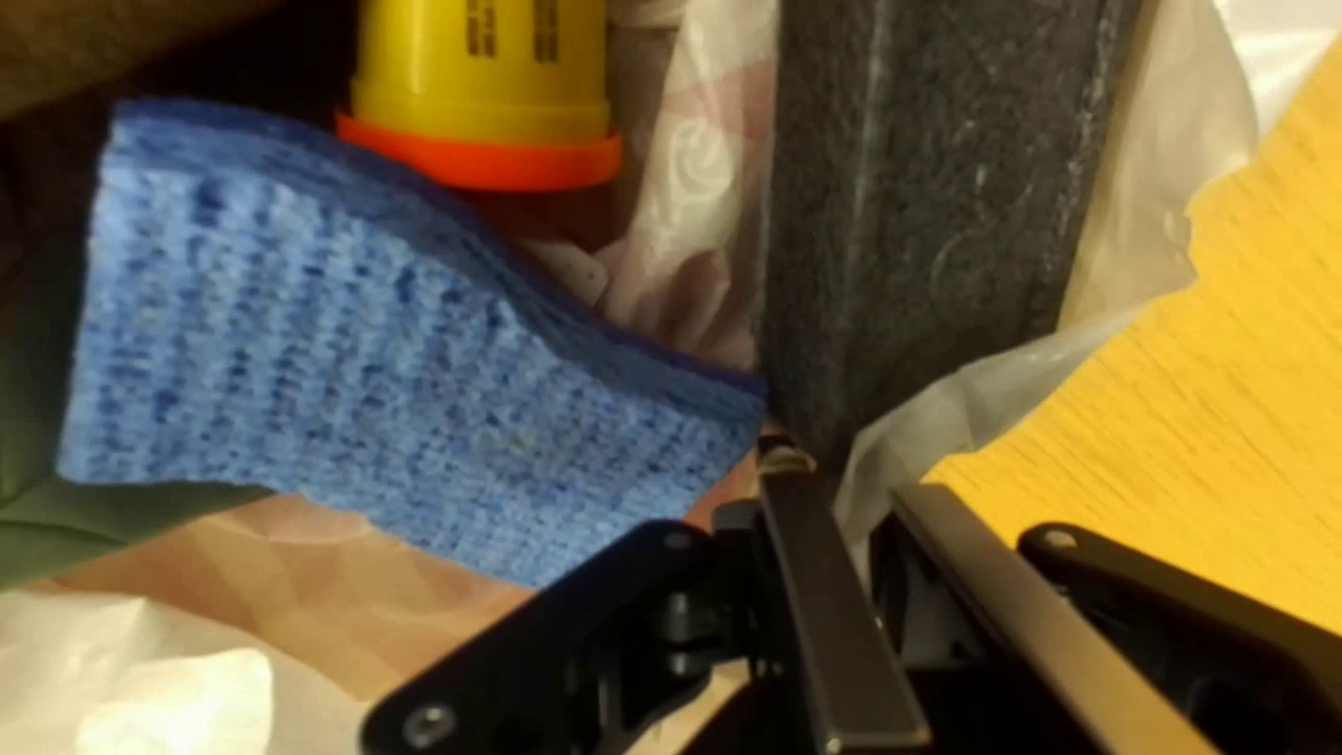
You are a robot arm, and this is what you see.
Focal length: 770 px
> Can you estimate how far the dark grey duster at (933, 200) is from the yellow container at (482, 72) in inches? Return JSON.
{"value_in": 2.9}
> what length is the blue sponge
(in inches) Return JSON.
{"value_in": 4.1}
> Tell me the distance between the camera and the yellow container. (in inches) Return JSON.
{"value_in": 4.7}
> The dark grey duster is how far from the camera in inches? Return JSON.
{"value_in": 4.8}
